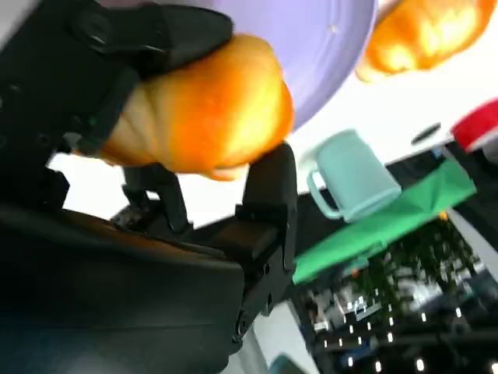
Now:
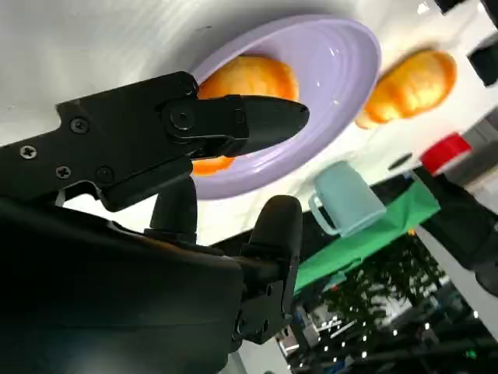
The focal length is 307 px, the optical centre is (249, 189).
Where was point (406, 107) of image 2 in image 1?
[423, 50]
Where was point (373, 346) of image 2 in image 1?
[400, 330]
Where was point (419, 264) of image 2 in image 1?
[452, 249]
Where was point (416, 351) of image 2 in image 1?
[446, 337]
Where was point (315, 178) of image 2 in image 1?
[317, 151]
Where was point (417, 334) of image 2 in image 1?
[447, 321]
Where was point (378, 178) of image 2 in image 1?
[399, 153]
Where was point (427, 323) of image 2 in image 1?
[459, 310]
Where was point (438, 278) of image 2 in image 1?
[472, 264]
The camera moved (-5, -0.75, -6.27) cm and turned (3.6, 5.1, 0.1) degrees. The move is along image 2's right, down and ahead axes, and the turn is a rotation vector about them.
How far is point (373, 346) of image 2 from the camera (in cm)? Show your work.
Match in image 1: (400, 330)
Lens distortion: small
Corrected for the turn = (400, 330) rotated by (-3.6, -5.1, -0.1) degrees = (372, 348)
Shift in y = 348 - 346 = 2 px, too small to triangulate
Depth ~ 425.7 cm
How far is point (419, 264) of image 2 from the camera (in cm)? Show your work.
Match in image 1: (452, 249)
Lens distortion: small
Corrected for the turn = (452, 249) rotated by (-3.6, -5.1, -0.1) degrees = (417, 265)
Shift in x = 417 - 419 = -2 px, too small to triangulate
Depth ~ 317.3 cm
